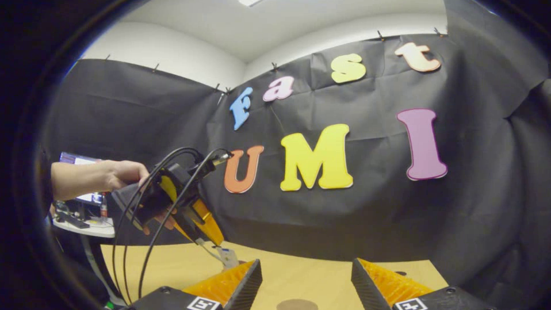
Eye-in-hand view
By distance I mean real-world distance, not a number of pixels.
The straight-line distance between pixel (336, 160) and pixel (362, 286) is 684 mm.
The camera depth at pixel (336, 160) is 740 mm.
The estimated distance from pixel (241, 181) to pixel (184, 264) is 643 mm.
